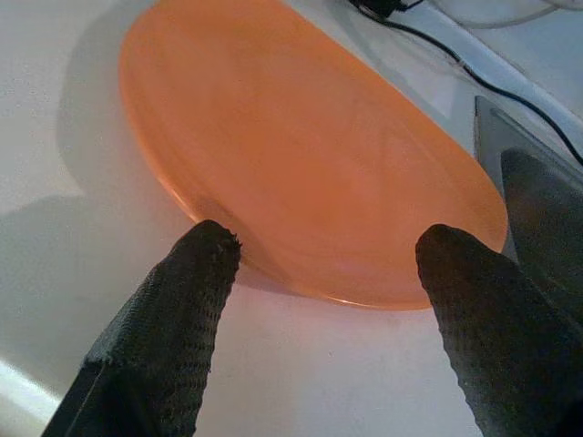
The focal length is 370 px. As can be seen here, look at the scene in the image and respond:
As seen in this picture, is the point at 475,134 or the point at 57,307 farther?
the point at 475,134

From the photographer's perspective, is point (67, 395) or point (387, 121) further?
point (387, 121)

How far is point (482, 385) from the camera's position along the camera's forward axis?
2.81 inches

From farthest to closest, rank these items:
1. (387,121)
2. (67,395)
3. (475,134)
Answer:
(475,134), (387,121), (67,395)

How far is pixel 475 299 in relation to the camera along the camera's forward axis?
7.4 centimetres

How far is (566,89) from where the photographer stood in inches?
18.37

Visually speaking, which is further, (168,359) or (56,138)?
(56,138)

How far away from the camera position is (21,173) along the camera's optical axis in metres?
0.121

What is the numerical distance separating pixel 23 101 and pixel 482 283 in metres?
0.163

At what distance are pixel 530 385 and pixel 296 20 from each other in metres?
0.258

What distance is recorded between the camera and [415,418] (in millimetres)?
141

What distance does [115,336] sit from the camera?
6.0 cm

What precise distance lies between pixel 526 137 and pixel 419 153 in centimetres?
25.7

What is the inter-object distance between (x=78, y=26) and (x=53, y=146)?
76 mm

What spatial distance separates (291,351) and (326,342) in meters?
0.016

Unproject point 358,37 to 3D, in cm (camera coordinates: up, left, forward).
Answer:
(18.3, -6.4, 36.0)

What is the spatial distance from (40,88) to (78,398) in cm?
13.6

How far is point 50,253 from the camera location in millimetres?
111

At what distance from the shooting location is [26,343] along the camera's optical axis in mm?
97

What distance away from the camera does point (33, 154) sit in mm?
126

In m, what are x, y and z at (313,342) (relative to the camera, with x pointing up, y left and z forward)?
(-0.045, -0.008, 0.137)

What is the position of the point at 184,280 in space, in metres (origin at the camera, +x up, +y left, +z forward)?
(-0.011, 0.021, 0.071)

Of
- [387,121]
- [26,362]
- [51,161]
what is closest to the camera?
[26,362]
